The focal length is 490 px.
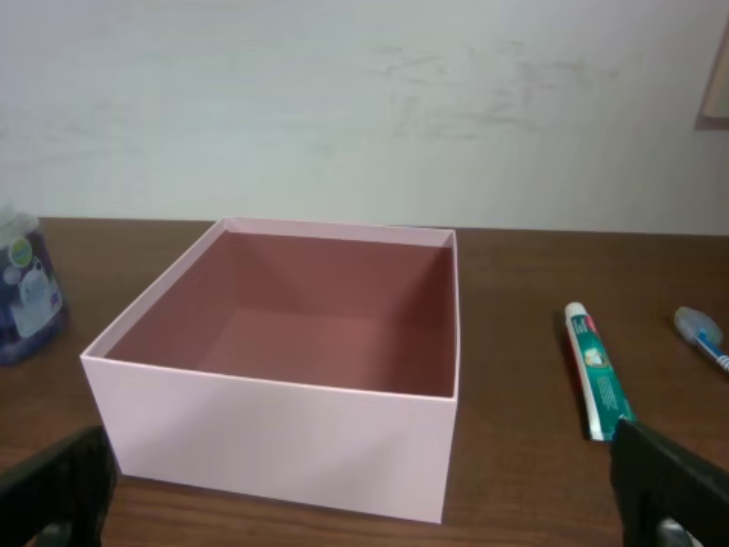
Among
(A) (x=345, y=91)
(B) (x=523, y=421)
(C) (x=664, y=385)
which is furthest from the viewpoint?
(A) (x=345, y=91)

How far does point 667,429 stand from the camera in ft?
1.09

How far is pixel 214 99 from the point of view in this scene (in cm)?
57.3

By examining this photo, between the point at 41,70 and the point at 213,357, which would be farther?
the point at 41,70

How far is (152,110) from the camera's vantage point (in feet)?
1.92

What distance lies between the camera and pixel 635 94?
0.54 metres

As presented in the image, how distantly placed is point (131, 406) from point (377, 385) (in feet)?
0.57

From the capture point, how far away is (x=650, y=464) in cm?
8.3

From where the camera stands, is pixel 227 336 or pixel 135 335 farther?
pixel 227 336

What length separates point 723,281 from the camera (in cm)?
51.2

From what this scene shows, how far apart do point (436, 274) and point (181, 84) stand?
0.39m

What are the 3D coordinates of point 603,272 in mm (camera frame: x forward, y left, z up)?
(527, -253, 1)

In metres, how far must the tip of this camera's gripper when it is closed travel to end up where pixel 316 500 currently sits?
0.20

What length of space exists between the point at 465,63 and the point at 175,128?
34.9cm

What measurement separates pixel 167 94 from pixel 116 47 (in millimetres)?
73

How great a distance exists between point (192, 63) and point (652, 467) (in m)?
0.60

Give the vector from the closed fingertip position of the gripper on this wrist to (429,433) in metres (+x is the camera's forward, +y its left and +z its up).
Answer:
(0.133, -0.033, -0.039)

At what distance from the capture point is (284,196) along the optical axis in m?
0.63

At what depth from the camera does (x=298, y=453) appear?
0.25 m

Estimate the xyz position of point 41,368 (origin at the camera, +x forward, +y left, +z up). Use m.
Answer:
(0.381, 0.256, -0.075)

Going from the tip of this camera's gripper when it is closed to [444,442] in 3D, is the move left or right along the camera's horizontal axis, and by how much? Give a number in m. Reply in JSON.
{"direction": "right", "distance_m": 0.040}

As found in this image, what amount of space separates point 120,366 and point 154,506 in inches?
3.62

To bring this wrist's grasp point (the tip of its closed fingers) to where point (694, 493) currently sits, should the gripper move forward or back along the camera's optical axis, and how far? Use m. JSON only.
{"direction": "back", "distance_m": 0.022}

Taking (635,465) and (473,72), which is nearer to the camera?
(635,465)

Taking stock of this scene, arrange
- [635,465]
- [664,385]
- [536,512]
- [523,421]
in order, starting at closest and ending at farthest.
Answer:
[635,465]
[536,512]
[523,421]
[664,385]

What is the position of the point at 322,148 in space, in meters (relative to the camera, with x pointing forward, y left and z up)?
(0.594, 0.051, 0.151)

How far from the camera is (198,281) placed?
1.202ft
